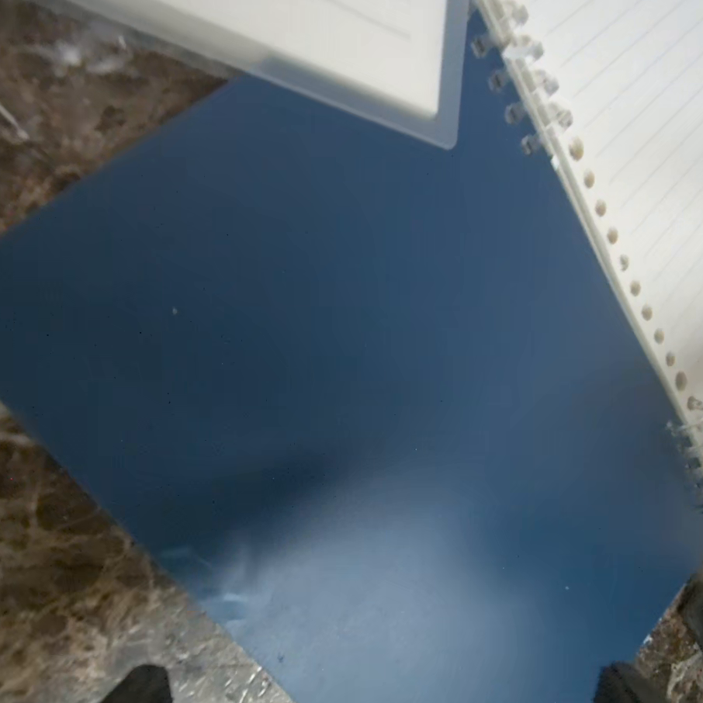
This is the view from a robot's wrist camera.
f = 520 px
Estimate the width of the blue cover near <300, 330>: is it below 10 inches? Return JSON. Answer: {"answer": true}
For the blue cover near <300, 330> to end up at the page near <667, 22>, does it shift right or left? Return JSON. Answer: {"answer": "right"}
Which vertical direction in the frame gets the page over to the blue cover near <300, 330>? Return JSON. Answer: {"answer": "down"}
